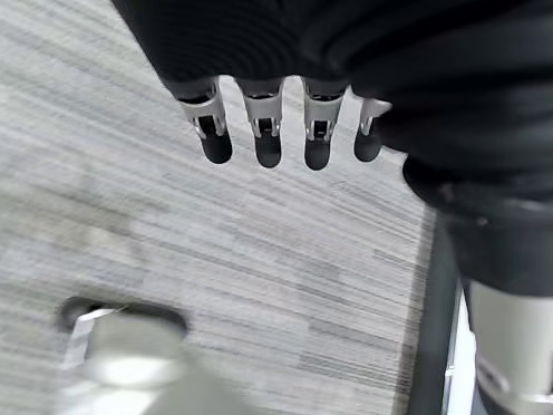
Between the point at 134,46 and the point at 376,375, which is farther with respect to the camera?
the point at 376,375

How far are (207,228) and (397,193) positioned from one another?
46.4 cm

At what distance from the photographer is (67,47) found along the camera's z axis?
0.620m

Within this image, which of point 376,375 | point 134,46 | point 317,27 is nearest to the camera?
point 317,27

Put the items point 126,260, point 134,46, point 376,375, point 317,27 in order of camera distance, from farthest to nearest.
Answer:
1. point 376,375
2. point 134,46
3. point 126,260
4. point 317,27

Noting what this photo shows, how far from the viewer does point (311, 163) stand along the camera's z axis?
0.654 feet

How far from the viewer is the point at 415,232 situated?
2.735ft

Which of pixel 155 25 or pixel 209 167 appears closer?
pixel 155 25

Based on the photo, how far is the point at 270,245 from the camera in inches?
27.30

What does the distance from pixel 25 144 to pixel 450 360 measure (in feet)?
2.666

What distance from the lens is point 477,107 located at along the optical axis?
54 mm

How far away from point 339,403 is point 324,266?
27.7cm

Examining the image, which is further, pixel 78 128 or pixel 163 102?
pixel 163 102

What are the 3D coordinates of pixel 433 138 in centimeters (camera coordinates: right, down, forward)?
(2.9, -1.2, 6.1)

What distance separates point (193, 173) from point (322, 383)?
0.483 meters

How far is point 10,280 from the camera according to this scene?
21.44 inches

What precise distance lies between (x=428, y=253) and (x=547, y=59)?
0.876 metres

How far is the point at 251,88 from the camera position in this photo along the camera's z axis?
140 mm

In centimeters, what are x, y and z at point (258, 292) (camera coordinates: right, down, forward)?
(-3.4, 16.4, 67.1)

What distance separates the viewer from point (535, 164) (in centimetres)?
5.0

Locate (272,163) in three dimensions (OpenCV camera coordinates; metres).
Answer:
(-0.002, -0.027, 0.213)

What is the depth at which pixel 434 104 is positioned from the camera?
6.0cm

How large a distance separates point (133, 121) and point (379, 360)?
2.264 feet
